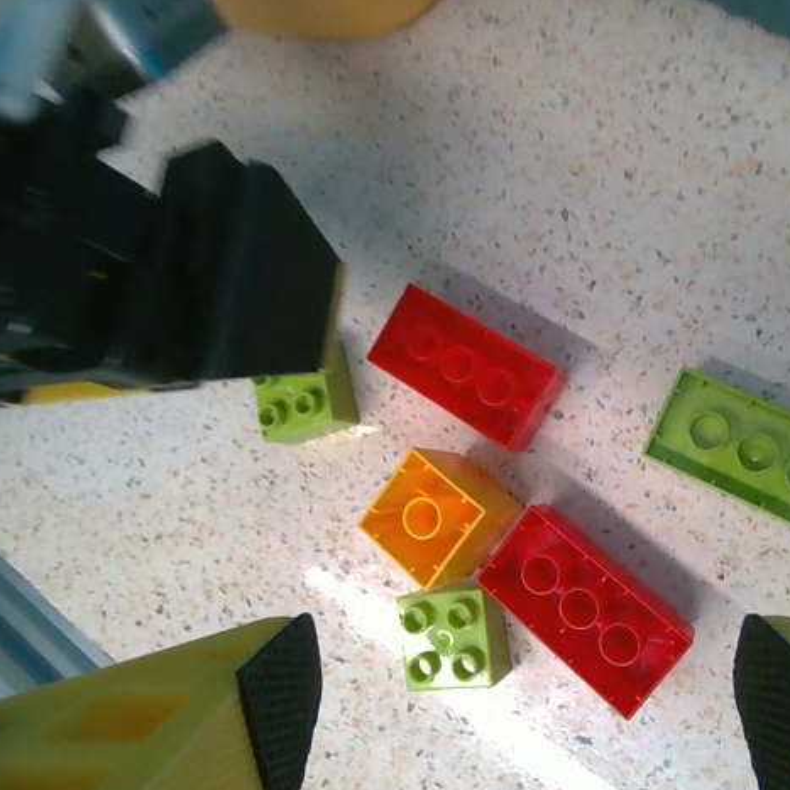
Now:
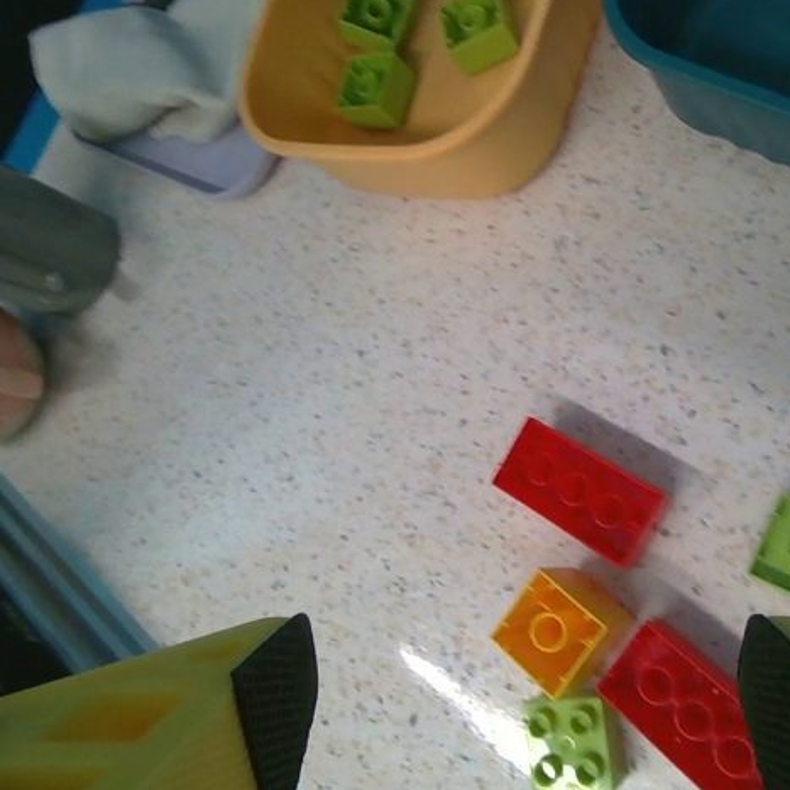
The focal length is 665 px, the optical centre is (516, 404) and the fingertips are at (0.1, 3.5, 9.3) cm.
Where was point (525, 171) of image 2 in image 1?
[418, 6]
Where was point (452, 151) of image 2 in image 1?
out of view
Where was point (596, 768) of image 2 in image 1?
[475, 663]
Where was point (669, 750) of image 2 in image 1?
[551, 640]
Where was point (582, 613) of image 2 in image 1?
[461, 497]
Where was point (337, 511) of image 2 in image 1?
[200, 398]
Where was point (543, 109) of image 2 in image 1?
out of view
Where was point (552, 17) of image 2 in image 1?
out of view
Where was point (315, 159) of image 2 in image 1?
out of view
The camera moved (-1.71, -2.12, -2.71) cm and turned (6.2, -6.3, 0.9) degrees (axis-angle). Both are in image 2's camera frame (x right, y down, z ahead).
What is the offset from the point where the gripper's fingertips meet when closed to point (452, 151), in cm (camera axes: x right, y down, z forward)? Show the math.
Match in image 1: out of view, so can't triangulate
Depth ≈ 26.3 cm
Right of the camera = (x - centre x) * depth / focal length = (452 - 516) * 26.3 / 665 = -2.5 cm
Down from the camera = (y - centre y) * depth / focal length = (151 - 404) * 26.3 / 665 = -10.0 cm
From the fingertips = (right, down, depth) - fingertips = (-2.5, -10.0, 26.3) - (0.1, 3.5, 9.3) = (-2.6, -13.5, 17.0) cm
Between the fingers? no
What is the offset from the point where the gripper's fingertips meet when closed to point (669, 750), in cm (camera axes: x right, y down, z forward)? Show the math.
Match in image 1: (551, 640)
Lens distortion: small
With the camera's turn undone = (551, 640) rotated by (-6.2, 6.3, -0.9) degrees = (633, 727)
Parallax in x = 633 - 669 = -36 px
Pixels from centre = 633 - 516 = 117 px
Depth = (focal length * move right - pixels from centre * move ahead) / parallax = (665 * (-1.71) - 117 * (-2.71)) / (-36) = (-1137.15 - (-317.07)) / (-36) = -820.08 / (-36) = 22.8 cm
Right of the camera = (x - centre x) * depth / focal length = (669 - 516) * 22.8 / 665 = 5.2 cm
Down from the camera = (y - centre y) * depth / focal length = (750 - 404) * 22.8 / 665 = 11.9 cm
From the fingertips = (right, down, depth) - fingertips = (5.2, 11.9, 22.8) - (0.1, 3.5, 9.3) = (5.1, 8.4, 13.5) cm
Between the fingers? no
